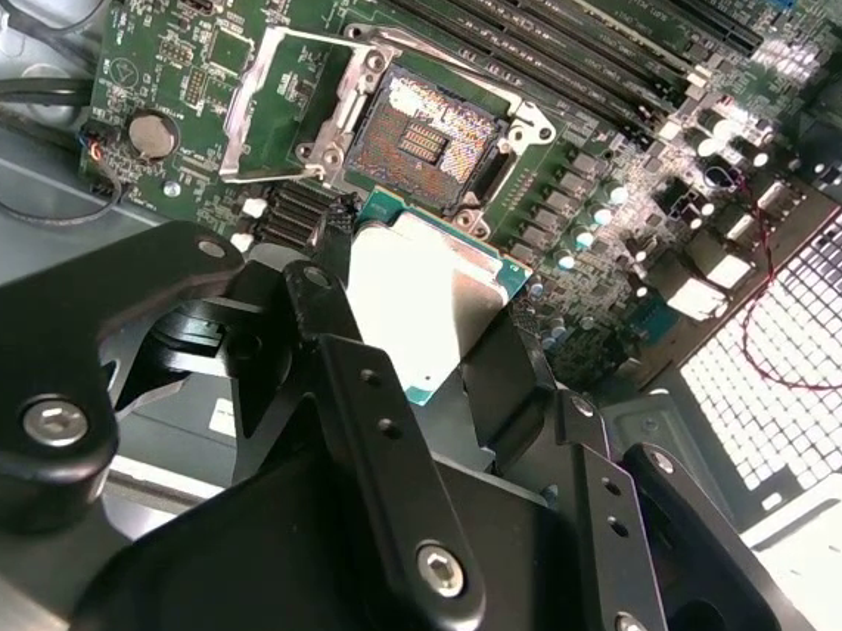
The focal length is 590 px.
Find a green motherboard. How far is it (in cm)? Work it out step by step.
Position in the image: (575, 115)
Edge pixels: (120, 177), (777, 177)
Apparent size = 777 − 120 = 657 px
True size ≈ 30.7 cm
Depth = focal length × true size / apparent size = 590 × 30.7 / 657 = 27.6 cm
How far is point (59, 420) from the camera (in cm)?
6.3
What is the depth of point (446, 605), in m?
0.061
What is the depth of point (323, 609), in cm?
6.3
